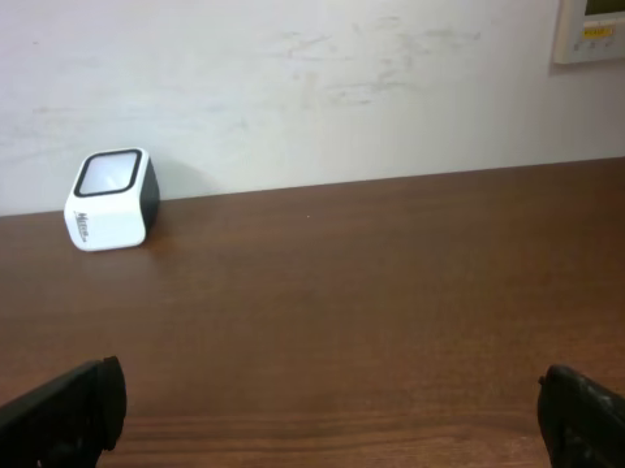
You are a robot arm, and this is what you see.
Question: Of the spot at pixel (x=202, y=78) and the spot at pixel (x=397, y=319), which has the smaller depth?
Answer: spot at pixel (x=397, y=319)

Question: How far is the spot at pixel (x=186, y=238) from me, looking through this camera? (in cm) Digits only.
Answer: 52.7

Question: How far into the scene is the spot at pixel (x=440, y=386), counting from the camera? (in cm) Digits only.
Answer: 29.6

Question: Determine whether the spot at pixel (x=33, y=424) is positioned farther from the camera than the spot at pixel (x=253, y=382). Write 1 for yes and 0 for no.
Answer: 0

